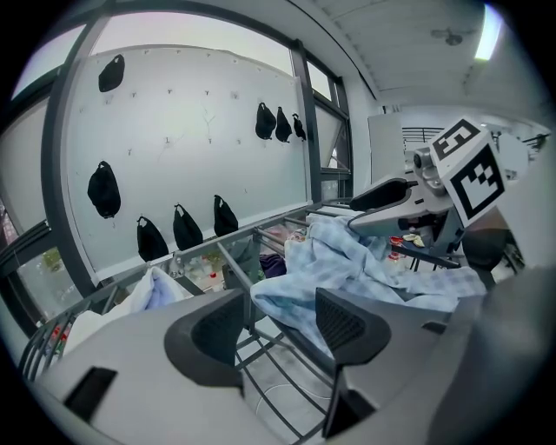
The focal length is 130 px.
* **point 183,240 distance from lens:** 56.4 cm
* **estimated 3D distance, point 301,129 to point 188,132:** 84.0 cm
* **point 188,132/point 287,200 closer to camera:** point 188,132
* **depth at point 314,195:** 116.8 cm
